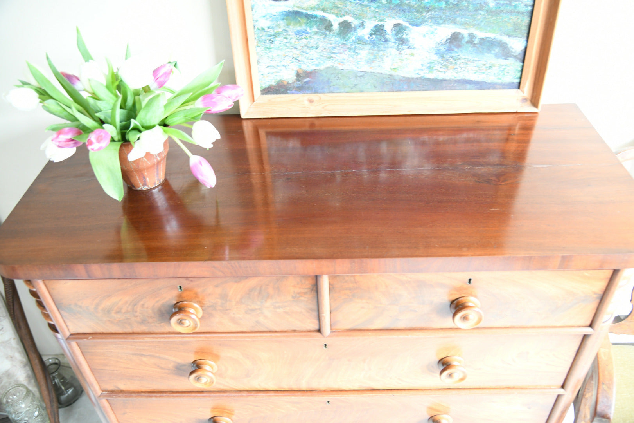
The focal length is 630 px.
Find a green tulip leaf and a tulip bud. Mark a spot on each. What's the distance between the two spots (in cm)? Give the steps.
Green tulip leaf: at (71, 90), depth ~ 118.1 cm
Tulip bud: at (214, 103), depth ~ 120.2 cm
Difference in the image plane ~ 26.5 cm
Depth difference = 120.2 - 118.1 = 2.1 cm
Total distance = sqrt(difference in the image plane**2 + depth difference**2) = sqrt(26.5**2 + 2.1**2) = 26.6 cm
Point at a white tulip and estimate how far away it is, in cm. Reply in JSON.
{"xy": [148, 143], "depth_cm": 113.9}
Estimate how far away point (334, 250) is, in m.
1.092
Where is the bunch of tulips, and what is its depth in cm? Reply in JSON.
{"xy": [125, 112], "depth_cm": 118.8}
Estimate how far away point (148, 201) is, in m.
1.257
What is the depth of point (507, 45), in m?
1.414
